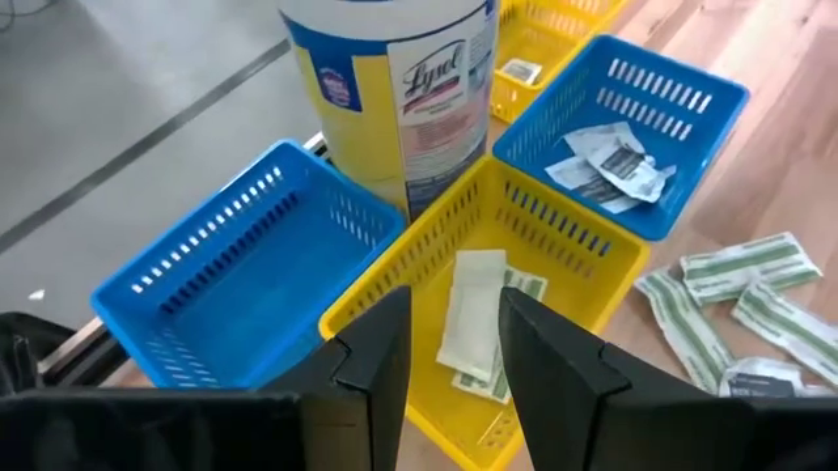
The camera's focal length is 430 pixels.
How far is the yellow bin at pixel 499,211 displaced sideways from the gripper fingers?
[1] 4 cm right
[2] 4 cm left
1

Given the gripper's current pointing direction, how far ahead of the fingertips is the pale green-and-white strip packet at pixel 702,352?
[1] 6 cm
[2] 24 cm
[3] 12 cm
3

In 3D, how far are the fingertips from the blue bin at pixel 211,308?
[1] 12 cm
[2] 24 cm
2

